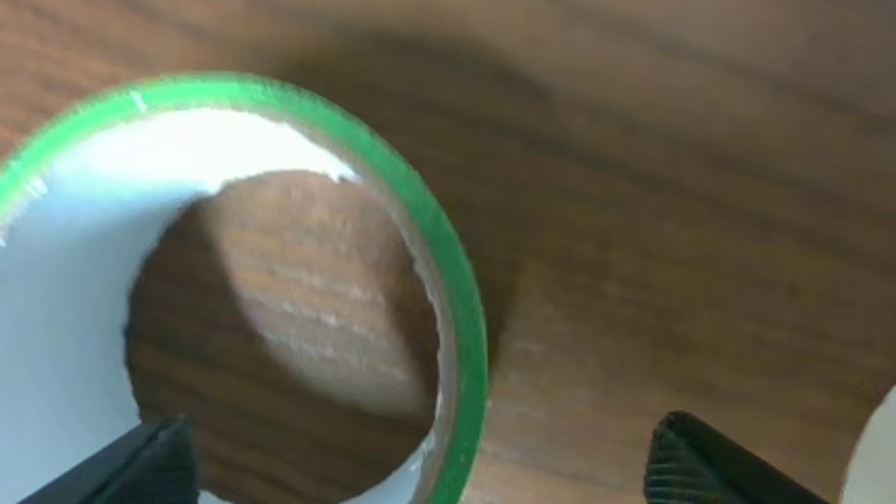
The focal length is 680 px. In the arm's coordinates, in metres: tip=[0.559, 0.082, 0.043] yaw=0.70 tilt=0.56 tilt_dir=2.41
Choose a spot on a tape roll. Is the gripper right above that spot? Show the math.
Tape roll: at (23, 375)
Where the gripper would land: (419, 460)
Offset right in the image: about -0.072 m
Offset up in the image: about 0.009 m
Image right, in the arm's axes = (cos(yaw), sin(yaw)) = (cos(0.70), sin(0.70)) = (0.765, 0.644)
Image up, in the arm's axes = (-sin(yaw), cos(yaw)) = (-0.644, 0.765)
Move = offset right * image right + offset up * image up = -0.072 * (0.765, 0.644) + 0.009 * (-0.644, 0.765) = (-0.061, -0.039) m
Target = tip + move = (0.559, 0.082) + (-0.061, -0.039) = (0.498, 0.043) m
Length of the move = sqrt((-0.061)^2 + (-0.039)^2) = 0.072 m
Lined up (within 0.02 m)? 0.072 >= 0.02, so no
